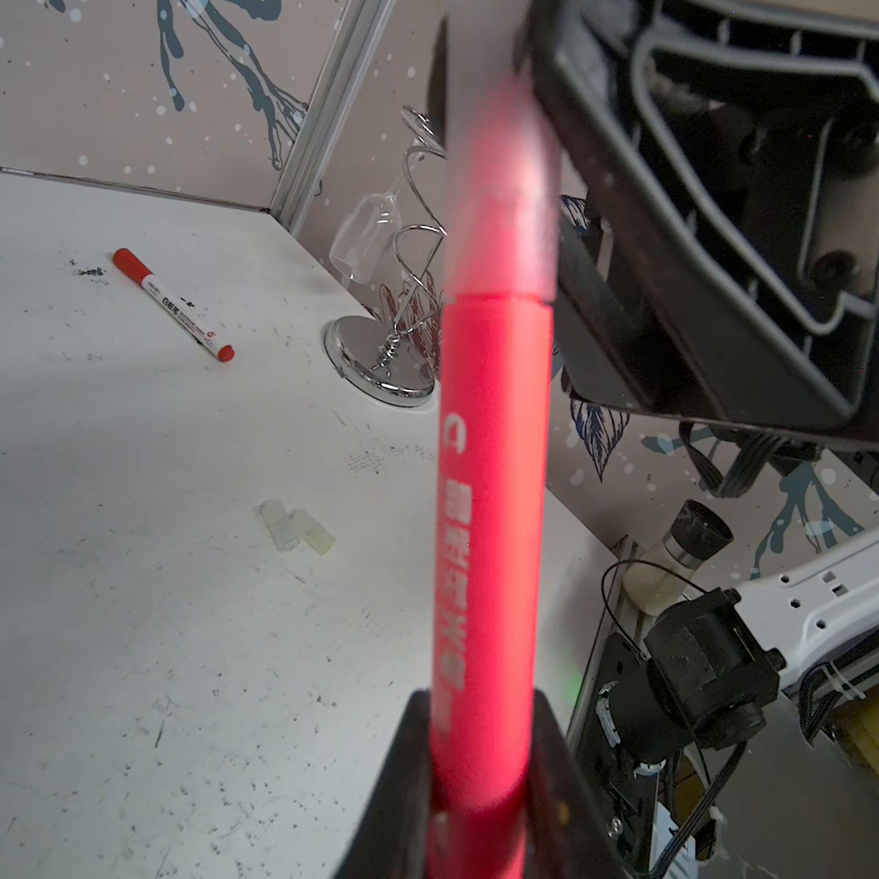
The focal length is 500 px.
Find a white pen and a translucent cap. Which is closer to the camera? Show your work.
White pen: at (173, 305), depth ~ 47.1 cm
Translucent cap: at (501, 191), depth ~ 5.7 cm
Compare the depths: 5.7 < 47.1
Closer to the camera: translucent cap
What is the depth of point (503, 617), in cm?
6.4
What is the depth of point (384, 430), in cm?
54.9
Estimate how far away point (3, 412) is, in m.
0.317
